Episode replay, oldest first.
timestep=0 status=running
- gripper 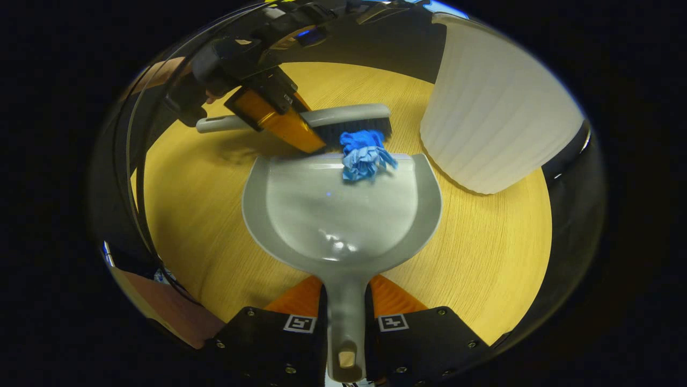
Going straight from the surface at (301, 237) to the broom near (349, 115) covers 17 cm.
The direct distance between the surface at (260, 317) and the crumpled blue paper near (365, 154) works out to 19 cm.
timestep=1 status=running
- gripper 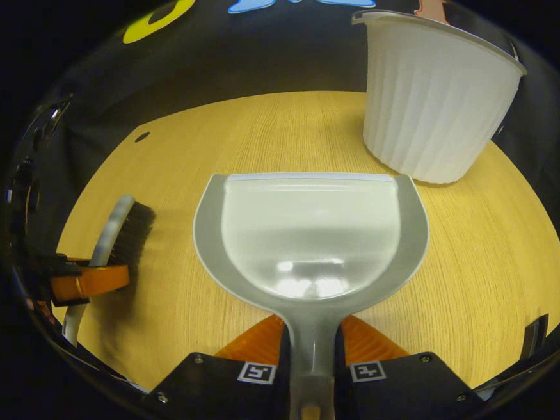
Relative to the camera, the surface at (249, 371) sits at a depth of 6 cm.
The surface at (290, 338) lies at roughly 10 cm from the camera.
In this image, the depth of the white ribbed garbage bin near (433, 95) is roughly 13 cm.
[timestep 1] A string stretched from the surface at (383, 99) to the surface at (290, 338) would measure 28 cm.
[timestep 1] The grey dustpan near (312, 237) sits 17 cm from the camera.
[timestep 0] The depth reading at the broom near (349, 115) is 19 cm.
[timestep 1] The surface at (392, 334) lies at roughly 14 cm from the camera.
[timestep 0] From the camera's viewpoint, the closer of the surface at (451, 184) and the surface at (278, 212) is the surface at (278, 212).
